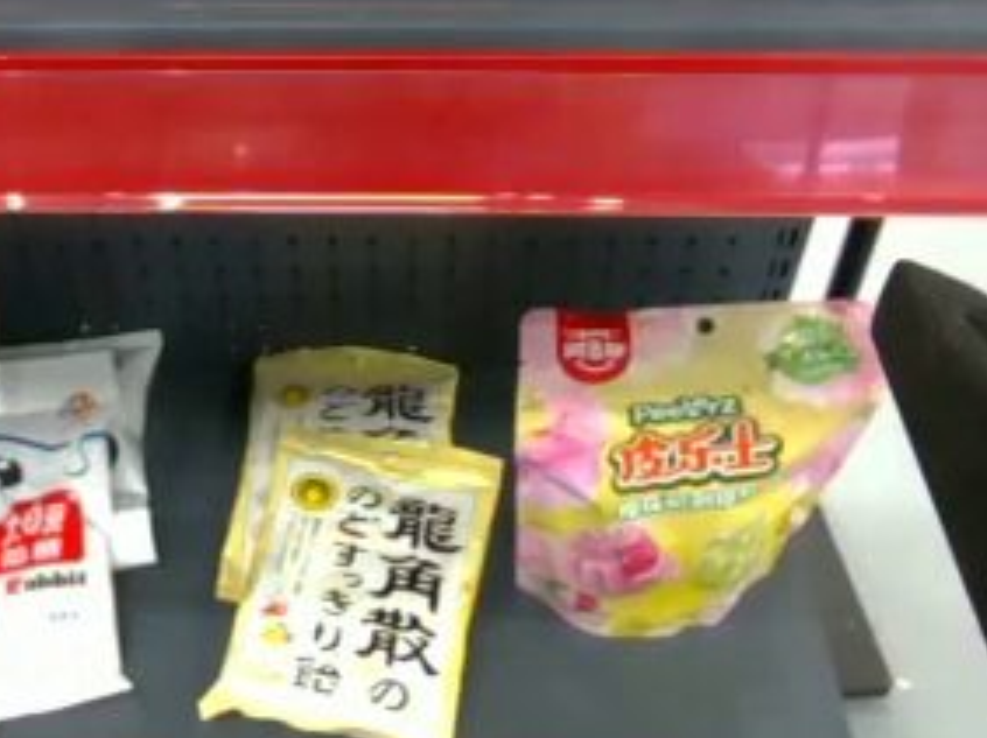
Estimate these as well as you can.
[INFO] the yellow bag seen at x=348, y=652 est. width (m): 0.122
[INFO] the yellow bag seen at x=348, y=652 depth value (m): 0.623
